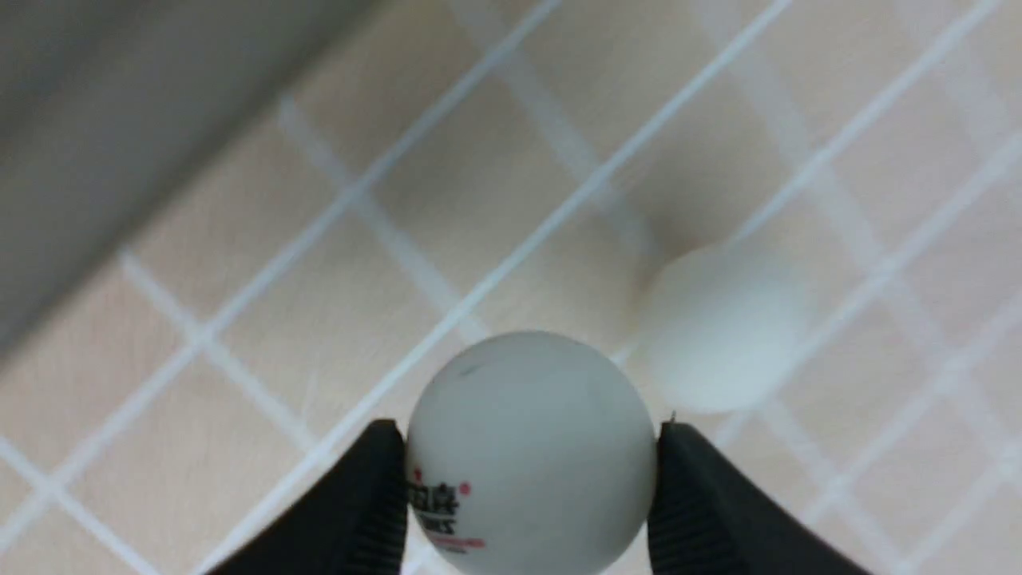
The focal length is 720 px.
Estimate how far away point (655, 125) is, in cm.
18.4
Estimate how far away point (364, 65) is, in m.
0.167
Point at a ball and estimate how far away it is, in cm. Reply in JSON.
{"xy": [530, 464], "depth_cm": 9.7}
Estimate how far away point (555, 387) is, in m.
0.103
